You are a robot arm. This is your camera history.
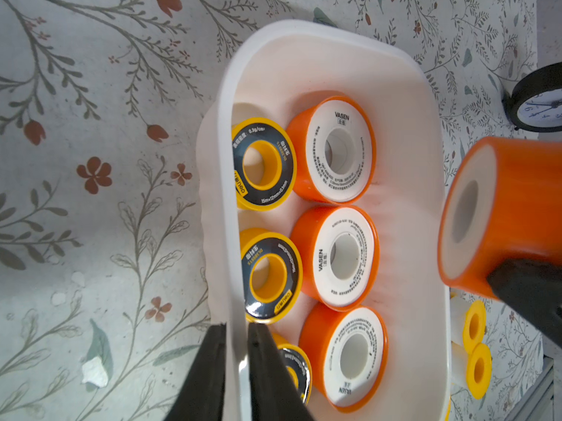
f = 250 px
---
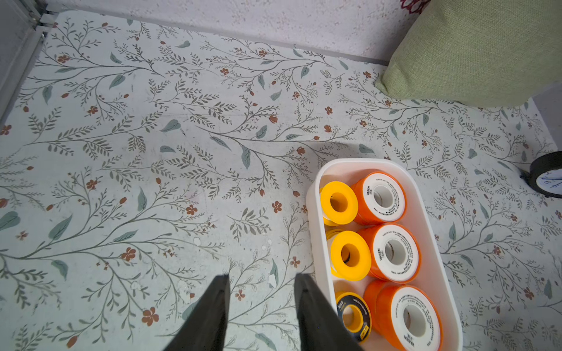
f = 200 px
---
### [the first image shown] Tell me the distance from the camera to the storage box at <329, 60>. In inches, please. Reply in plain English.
It's 5.7 inches away.

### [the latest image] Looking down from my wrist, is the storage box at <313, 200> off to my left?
nope

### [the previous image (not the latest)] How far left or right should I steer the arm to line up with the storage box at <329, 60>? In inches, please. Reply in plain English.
About 1.9 inches right, I think.

